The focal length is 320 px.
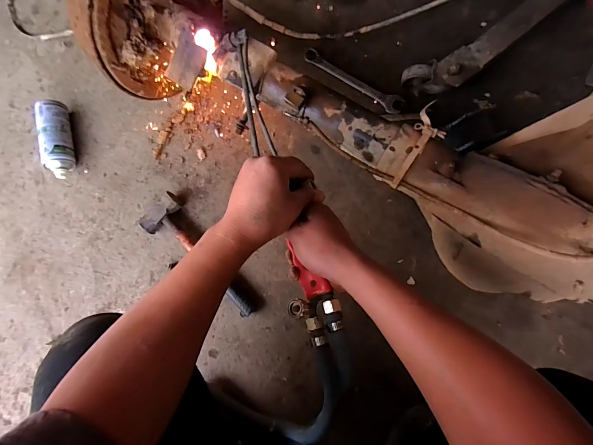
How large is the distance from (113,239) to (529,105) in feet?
3.058

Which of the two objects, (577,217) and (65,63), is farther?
(65,63)

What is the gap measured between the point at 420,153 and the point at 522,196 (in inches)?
5.75

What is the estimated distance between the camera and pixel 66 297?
727 mm

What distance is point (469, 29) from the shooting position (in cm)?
68.7

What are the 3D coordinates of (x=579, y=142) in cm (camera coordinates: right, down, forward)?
(34.9, -9.8, 39.3)

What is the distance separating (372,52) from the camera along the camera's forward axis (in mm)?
709

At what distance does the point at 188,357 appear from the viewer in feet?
1.015

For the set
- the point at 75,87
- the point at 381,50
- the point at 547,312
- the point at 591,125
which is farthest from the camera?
the point at 75,87

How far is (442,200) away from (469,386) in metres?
0.282

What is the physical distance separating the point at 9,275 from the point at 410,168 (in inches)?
36.06

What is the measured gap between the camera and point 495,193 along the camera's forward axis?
1.299ft

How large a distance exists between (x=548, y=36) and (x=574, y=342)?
61.2cm

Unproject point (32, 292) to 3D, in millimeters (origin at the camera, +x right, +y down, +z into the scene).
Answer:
(-613, 162, 739)

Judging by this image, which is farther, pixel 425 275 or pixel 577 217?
pixel 425 275

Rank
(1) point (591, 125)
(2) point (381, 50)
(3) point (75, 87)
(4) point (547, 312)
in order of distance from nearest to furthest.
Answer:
1. (1) point (591, 125)
2. (4) point (547, 312)
3. (2) point (381, 50)
4. (3) point (75, 87)

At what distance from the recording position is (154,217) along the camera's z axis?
68.9 cm

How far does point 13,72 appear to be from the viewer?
2.695 feet

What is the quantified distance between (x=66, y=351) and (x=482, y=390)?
38.5 cm

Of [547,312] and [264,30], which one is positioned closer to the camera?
[547,312]

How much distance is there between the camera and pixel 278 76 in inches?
20.84

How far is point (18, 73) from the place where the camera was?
821mm

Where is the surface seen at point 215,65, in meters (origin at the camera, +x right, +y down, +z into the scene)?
(-0.142, -0.276, 0.559)
